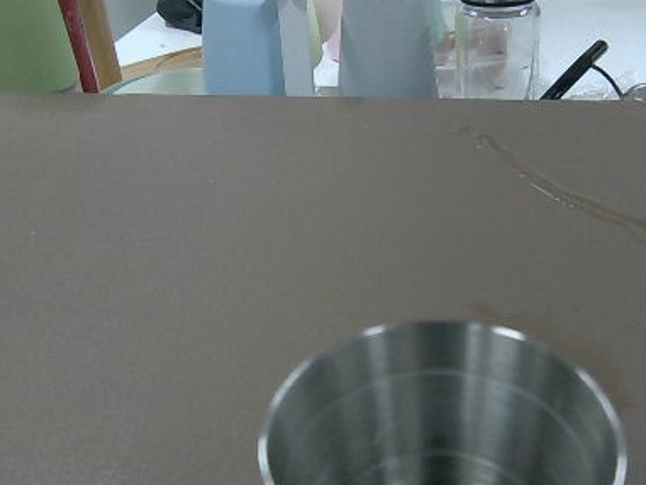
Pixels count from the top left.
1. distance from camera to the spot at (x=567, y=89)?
~71.7 cm.
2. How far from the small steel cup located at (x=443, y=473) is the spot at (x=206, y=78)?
~51.0 cm.
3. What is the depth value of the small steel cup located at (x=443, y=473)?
~12.6 cm.
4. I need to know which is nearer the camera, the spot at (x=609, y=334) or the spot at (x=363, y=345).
The spot at (x=363, y=345).
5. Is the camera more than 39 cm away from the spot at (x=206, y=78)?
Yes.
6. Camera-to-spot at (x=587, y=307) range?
~30.9 cm.
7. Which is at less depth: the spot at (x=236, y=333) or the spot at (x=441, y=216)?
The spot at (x=236, y=333).
